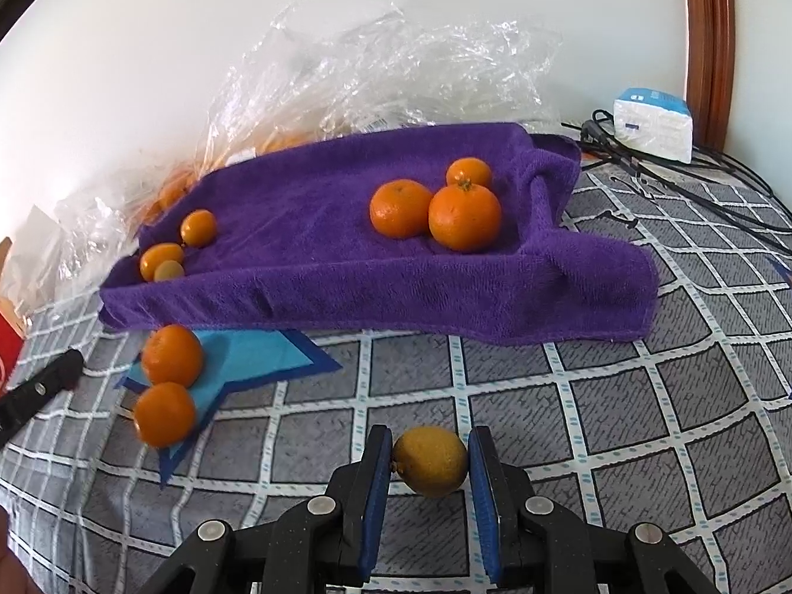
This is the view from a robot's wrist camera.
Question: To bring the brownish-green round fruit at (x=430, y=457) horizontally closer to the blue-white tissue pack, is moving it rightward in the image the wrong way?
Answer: No.

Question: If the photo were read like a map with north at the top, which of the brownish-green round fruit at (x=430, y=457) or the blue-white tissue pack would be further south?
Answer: The brownish-green round fruit.

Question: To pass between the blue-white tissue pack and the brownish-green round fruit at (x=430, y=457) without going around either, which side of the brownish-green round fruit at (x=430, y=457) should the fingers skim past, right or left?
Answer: Right.

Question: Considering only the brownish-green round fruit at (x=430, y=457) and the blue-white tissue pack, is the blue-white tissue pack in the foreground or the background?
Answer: The background.

